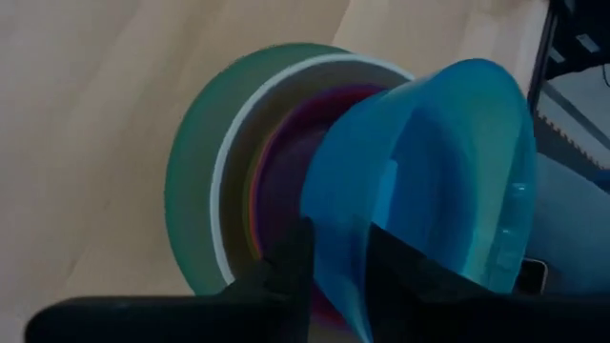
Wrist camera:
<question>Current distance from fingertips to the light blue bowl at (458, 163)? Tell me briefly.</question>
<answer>Straight-line range from the fingertips to the light blue bowl at (458, 163): 7.8 cm.</answer>
